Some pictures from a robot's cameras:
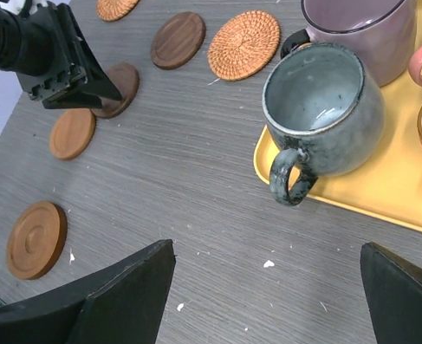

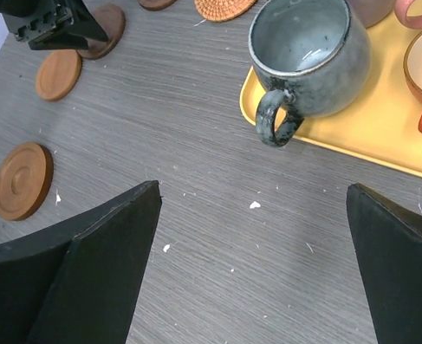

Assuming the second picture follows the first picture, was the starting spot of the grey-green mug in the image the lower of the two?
yes
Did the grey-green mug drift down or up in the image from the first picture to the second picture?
up
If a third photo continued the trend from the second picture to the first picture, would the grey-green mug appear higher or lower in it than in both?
lower
